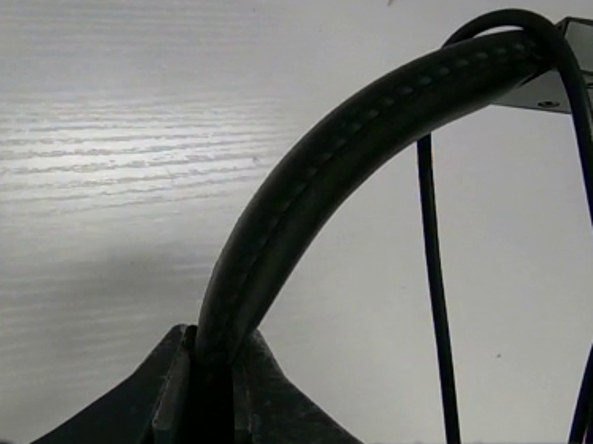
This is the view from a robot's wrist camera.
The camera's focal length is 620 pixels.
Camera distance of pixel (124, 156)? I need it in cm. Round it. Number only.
25
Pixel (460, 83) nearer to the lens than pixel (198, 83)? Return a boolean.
true
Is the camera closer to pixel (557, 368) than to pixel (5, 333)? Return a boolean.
false
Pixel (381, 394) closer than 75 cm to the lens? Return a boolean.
true
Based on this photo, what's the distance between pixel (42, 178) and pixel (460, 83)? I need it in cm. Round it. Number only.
17
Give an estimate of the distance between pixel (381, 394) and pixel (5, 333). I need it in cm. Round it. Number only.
18
